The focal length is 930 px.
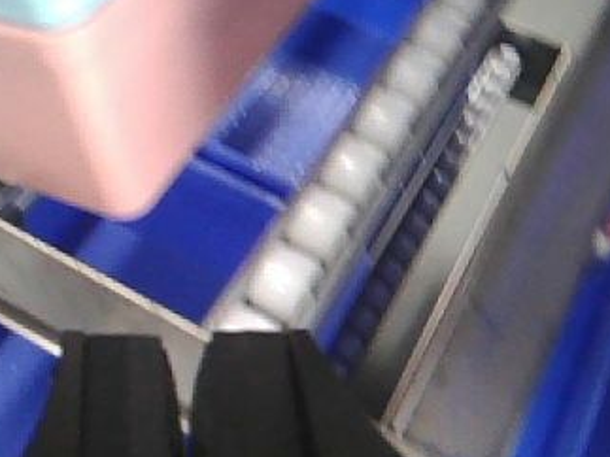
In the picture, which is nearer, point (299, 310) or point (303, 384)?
point (303, 384)

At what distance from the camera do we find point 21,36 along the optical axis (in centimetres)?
30.1

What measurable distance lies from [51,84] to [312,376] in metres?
0.240

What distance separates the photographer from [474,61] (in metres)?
0.490

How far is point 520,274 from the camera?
15.02 inches

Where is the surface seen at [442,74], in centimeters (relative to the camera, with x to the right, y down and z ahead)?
(6.8, -7.7, 47.1)

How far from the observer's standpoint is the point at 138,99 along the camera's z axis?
0.352 m

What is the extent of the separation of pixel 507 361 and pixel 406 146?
0.113m

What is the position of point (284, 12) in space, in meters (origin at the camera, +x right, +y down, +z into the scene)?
(-0.010, -0.106, 0.453)

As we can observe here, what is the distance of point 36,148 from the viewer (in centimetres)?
35.9

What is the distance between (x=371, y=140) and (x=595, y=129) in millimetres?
101

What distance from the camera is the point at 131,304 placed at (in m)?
0.334

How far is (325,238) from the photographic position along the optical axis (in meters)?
0.383

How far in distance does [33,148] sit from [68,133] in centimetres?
2.9

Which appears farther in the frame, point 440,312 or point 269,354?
point 440,312

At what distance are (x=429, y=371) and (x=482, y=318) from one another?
0.117 ft

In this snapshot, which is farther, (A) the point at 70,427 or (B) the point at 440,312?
(B) the point at 440,312

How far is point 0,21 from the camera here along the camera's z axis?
0.301 metres

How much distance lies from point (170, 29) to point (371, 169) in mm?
111

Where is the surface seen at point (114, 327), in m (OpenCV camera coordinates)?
(-0.070, 0.037, 0.345)

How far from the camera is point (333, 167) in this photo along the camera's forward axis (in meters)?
0.407
